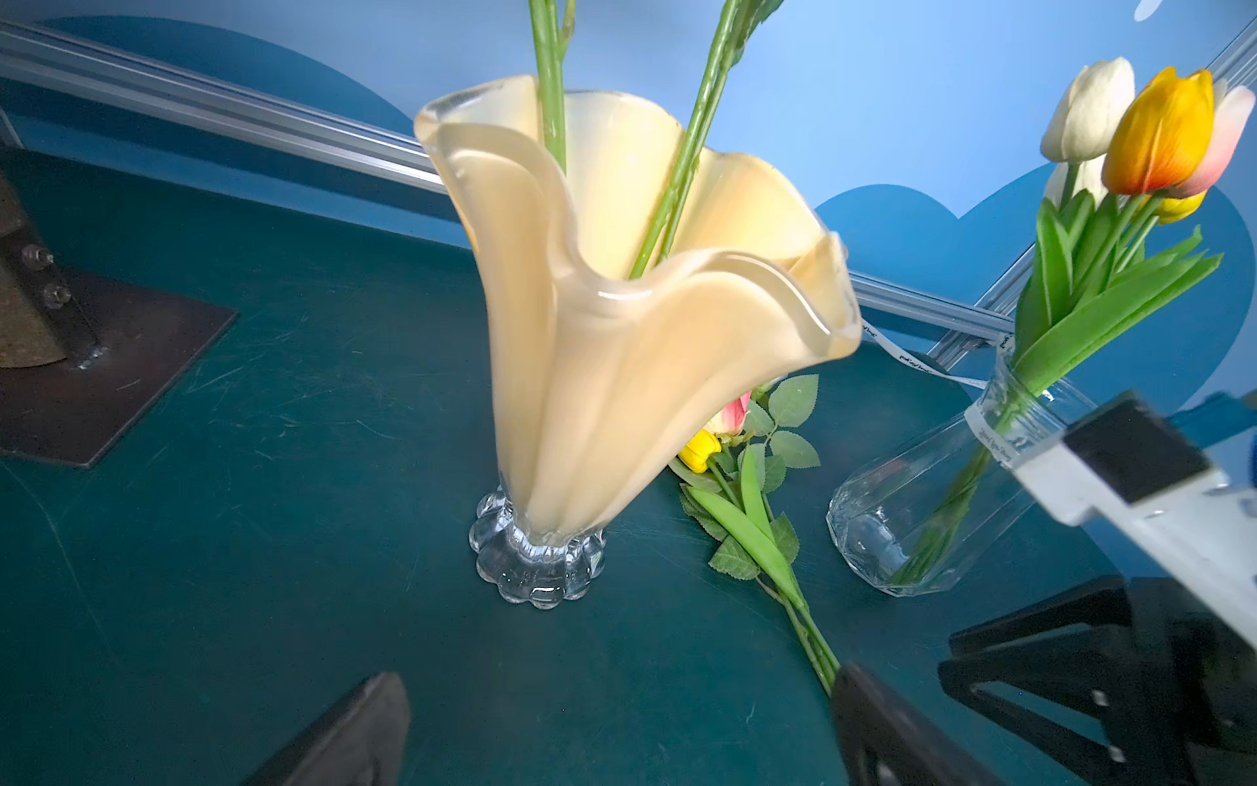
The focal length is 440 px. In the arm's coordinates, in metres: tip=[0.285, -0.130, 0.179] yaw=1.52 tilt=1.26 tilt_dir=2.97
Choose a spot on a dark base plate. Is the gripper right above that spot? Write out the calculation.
Dark base plate: at (102, 405)
Going straight down, the gripper lands at: (502, 779)
Error right in the picture ≈ -0.253 m
Error up in the picture ≈ 0.148 m
Picture right, in the arm's axes = (cos(yaw), sin(yaw)) = (cos(1.52), sin(1.52)) = (0.051, 0.999)
Picture up, in the arm's axes = (-sin(yaw), cos(yaw)) = (-0.999, 0.051)
Move = error right × picture right + error up × picture up = -0.253 × (0.051, 0.999) + 0.148 × (-0.999, 0.051) = (-0.161, -0.245) m
New position = tip + move = (0.285, -0.130) + (-0.161, -0.245) = (0.124, -0.375) m
Distance to move = √((-0.161)² + (-0.245)²) = 0.293 m
Lined up (within 0.02 m)? 0.293 ≥ 0.02, so no
